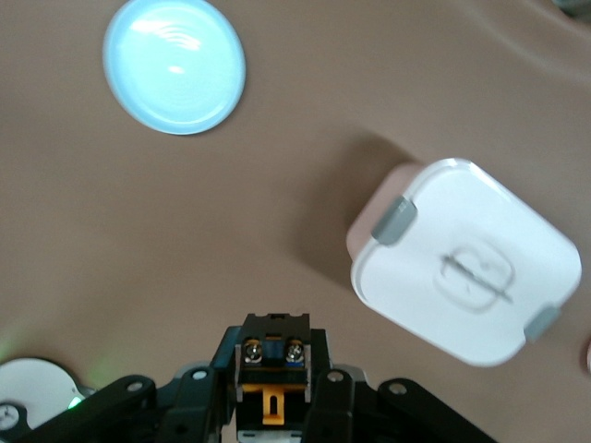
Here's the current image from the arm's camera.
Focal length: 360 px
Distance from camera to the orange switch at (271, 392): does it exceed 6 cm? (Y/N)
Y.
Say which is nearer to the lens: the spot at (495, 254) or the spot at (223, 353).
spot at (223, 353)
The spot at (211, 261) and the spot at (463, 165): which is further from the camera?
spot at (211, 261)
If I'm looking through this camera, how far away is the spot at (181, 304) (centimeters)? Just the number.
63.8
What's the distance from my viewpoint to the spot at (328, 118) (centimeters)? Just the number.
56.6
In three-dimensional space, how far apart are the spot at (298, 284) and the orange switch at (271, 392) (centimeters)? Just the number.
52.4
